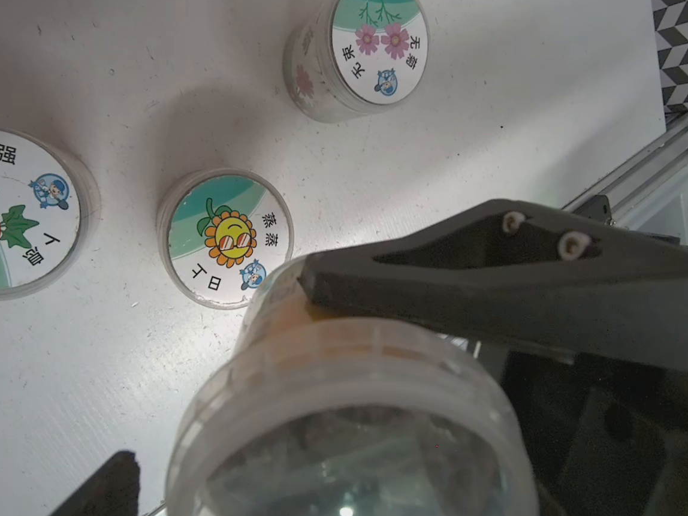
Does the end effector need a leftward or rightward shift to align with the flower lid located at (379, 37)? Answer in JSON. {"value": "right"}
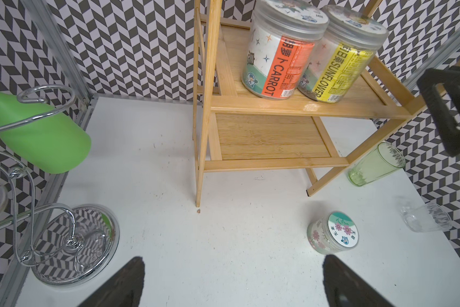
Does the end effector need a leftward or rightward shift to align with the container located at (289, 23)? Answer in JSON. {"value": "right"}
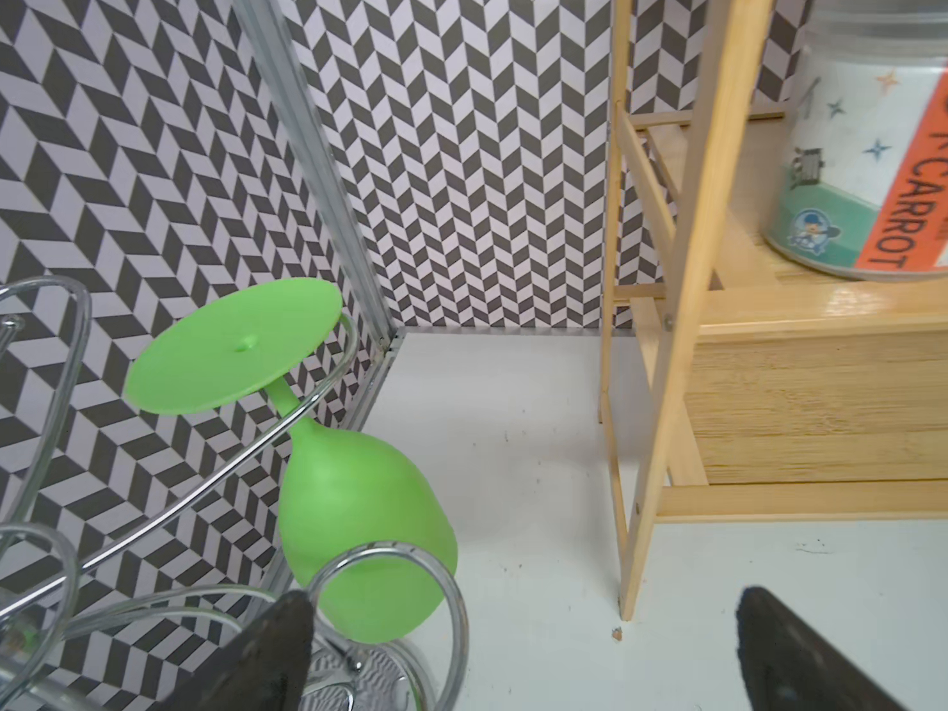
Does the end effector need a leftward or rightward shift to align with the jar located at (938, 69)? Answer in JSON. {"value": "right"}
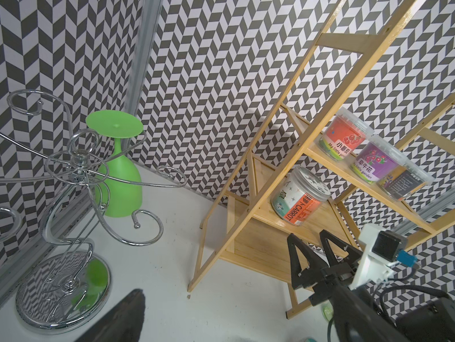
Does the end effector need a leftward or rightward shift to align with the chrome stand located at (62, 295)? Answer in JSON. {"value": "left"}
